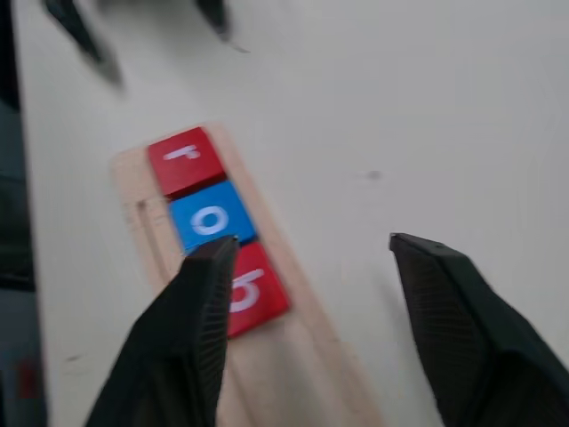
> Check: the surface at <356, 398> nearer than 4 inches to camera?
No.
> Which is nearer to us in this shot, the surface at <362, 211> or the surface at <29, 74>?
surface at <362, 211>
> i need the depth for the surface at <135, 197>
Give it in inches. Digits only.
6.6
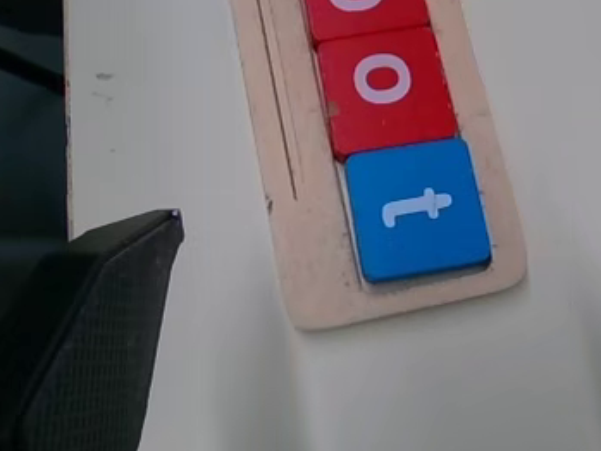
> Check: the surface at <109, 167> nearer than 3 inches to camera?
No.
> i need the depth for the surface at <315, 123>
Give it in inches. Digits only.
6.3
